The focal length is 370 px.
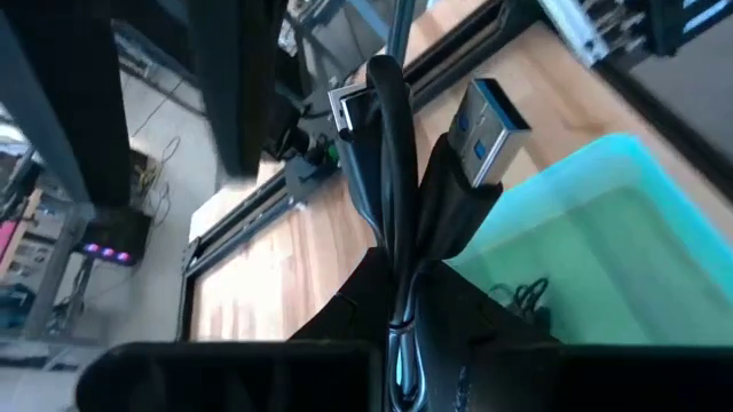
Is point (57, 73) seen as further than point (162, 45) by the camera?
No

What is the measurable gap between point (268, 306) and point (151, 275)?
325.5 cm

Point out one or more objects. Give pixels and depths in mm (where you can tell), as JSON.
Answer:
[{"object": "pale green bin", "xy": [596, 229], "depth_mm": 321}, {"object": "blue insert", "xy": [495, 107], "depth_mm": 74}, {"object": "black USB cable", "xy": [395, 172]}]

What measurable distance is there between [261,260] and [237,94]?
1.934 ft

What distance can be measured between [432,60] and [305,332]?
0.54 m

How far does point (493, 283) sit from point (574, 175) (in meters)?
0.12

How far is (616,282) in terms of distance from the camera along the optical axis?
29.7cm

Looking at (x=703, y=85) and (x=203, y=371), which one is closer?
(x=203, y=371)

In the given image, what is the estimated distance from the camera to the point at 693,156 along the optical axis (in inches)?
11.70

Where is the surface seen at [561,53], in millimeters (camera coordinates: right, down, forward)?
(219, -178, 417)

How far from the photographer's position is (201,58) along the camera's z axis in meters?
0.07

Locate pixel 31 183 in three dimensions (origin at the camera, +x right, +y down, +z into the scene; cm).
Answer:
(-334.4, -25.5, 363.2)

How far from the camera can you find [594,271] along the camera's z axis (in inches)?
12.20

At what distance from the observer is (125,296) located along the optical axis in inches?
134.87

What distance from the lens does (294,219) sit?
619mm

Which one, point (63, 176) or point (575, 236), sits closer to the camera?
point (63, 176)

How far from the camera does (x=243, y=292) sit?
62.7 cm

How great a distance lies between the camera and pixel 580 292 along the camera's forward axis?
1.019ft
